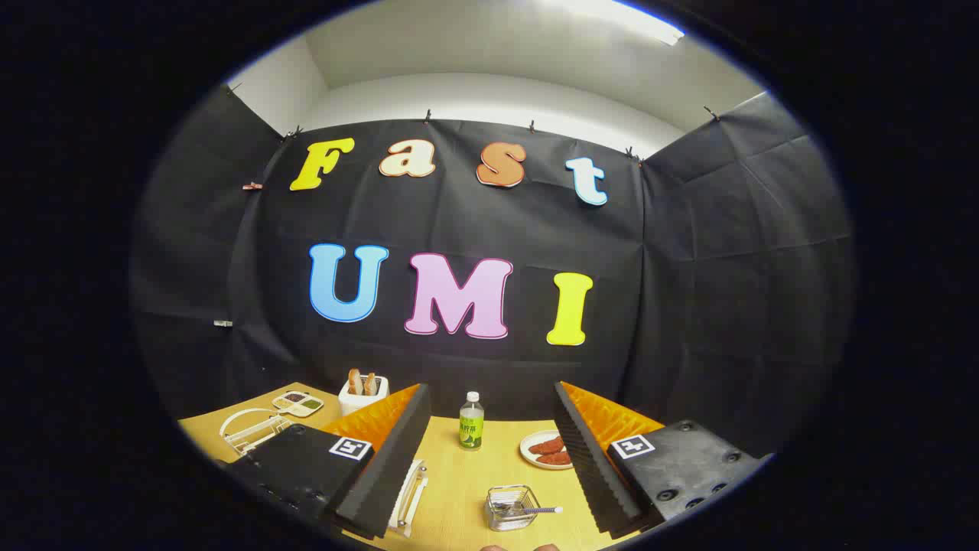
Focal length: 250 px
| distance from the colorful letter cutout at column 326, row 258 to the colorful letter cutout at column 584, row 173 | 1.096 meters |
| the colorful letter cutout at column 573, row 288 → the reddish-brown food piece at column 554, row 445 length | 0.609 meters |
